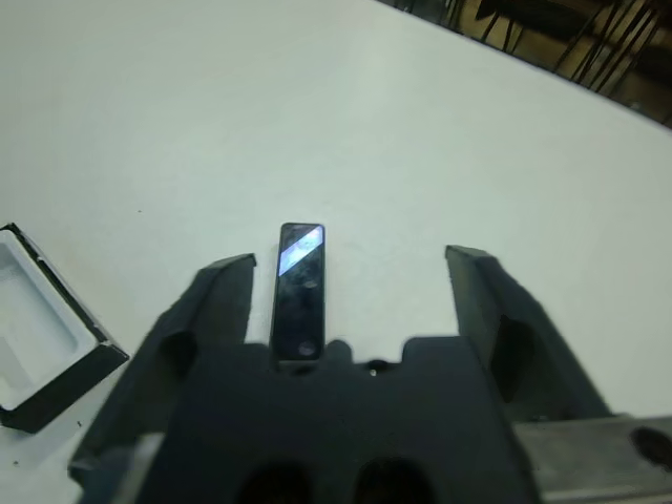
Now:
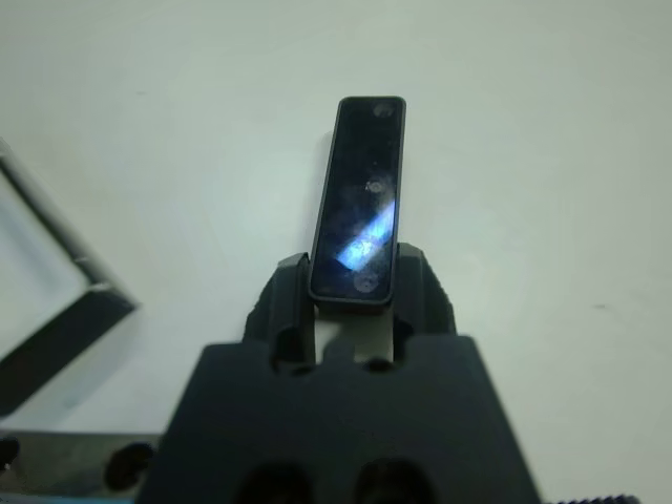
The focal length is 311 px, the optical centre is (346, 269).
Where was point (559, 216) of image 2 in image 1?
[448, 283]
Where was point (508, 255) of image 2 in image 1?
[407, 312]
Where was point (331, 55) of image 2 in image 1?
[291, 175]
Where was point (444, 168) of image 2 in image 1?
[366, 252]
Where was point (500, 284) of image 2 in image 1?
[399, 333]
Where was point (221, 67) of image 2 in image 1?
[213, 188]
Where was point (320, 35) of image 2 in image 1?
[285, 161]
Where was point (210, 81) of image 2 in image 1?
[205, 198]
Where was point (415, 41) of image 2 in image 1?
[352, 161]
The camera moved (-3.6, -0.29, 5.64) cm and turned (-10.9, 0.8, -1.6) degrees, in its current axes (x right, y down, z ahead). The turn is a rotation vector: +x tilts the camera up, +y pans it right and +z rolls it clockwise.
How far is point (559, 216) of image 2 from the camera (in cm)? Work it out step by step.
Match in image 1: (448, 283)
Lens distortion: small
With the camera's turn undone = (448, 283) rotated by (10.9, -0.8, 1.6) degrees = (444, 226)
Parallax in x = 444 - 559 = -115 px
Pixels from centre = 444 - 346 = 98 px
Depth = (focal length * move right - pixels from centre * move ahead) / parallax = (311 * (-3.6) - 98 * 5.64) / (-115) = (-1119.6 - 552.72) / (-115) = -1672.32 / (-115) = 14.5 cm
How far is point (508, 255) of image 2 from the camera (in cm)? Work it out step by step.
Match in image 1: (407, 312)
Lens distortion: small
With the camera's turn undone = (407, 312) rotated by (10.9, -0.8, 1.6) degrees = (402, 254)
Parallax in x = 402 - 508 = -106 px
Pixels from centre = 402 - 346 = 56 px
Depth = (focal length * move right - pixels from centre * move ahead) / parallax = (311 * (-3.6) - 56 * 5.64) / (-106) = (-1119.6 - 315.84) / (-106) = -1435.44 / (-106) = 13.5 cm
